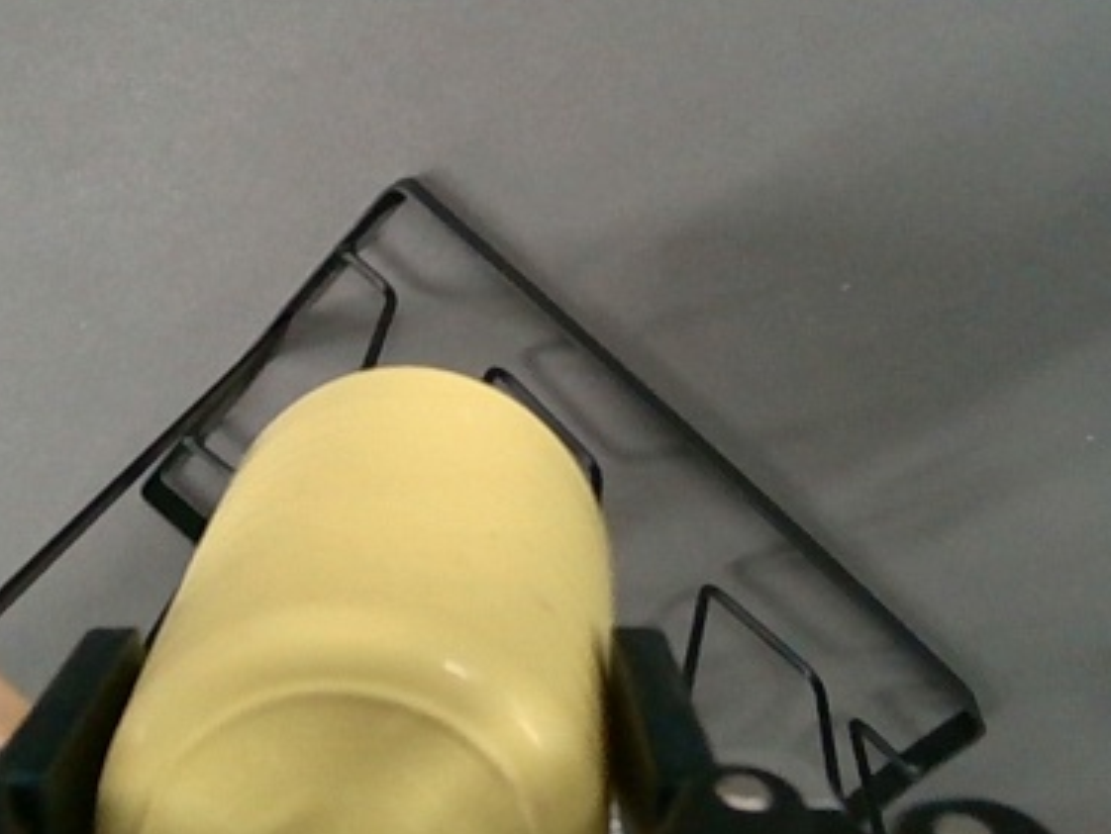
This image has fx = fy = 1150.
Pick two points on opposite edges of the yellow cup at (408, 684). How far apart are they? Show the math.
Physical size ≈ 5.3 cm
Edges: (141, 684), (601, 684)
Apparent size = 601 - 141 = 460 px
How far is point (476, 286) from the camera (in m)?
0.324
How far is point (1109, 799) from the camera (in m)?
0.328
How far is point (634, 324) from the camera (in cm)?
31.8
